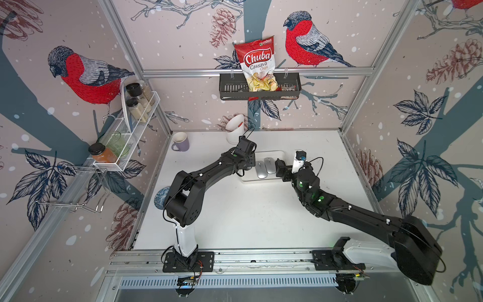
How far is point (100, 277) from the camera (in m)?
0.699
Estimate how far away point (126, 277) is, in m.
0.719
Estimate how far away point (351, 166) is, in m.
1.054
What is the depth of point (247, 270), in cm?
73.3
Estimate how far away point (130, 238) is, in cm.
85.2
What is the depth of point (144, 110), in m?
0.808
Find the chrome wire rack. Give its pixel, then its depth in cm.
(101, 210), 62.0 cm
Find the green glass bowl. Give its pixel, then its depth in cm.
(112, 140), 71.5 cm
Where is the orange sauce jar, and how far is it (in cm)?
(99, 152), 59.6 cm
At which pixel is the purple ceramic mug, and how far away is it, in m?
(181, 142), 1.036 m
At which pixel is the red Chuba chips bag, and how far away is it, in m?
(256, 60), 0.809 m
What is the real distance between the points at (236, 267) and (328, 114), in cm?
102.6
